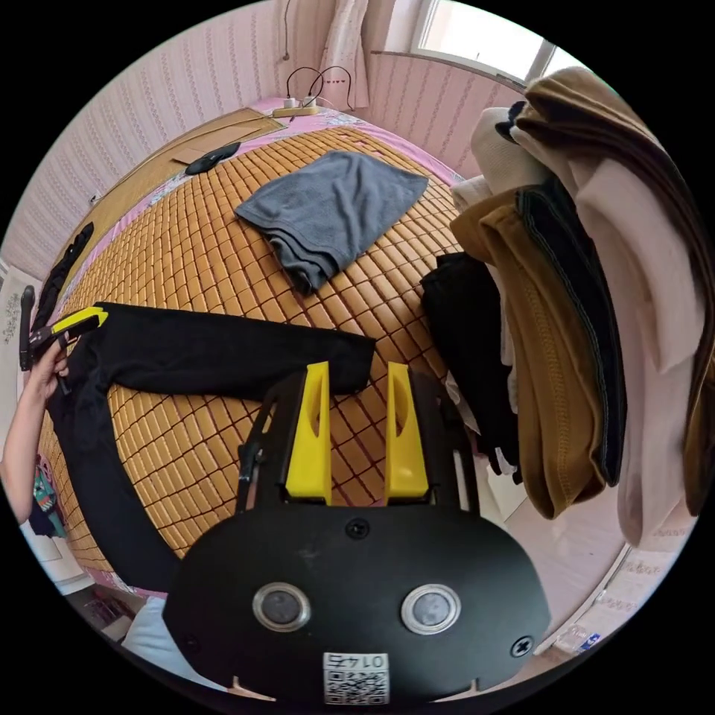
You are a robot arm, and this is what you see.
The range from the camera to pixel (415,439) is 7.2 centimetres.
The range from the camera to pixel (340,335) is 21.6 centimetres.
The range from the camera to pixel (372,223) is 24.4 centimetres.
